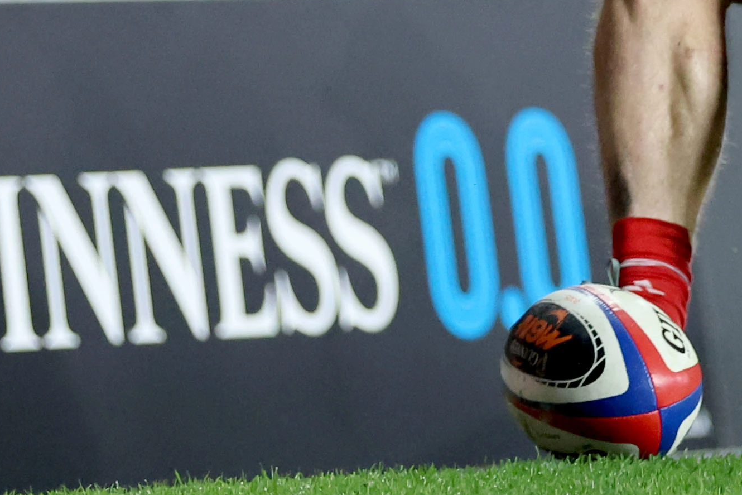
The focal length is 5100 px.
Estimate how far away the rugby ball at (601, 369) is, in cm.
813.3
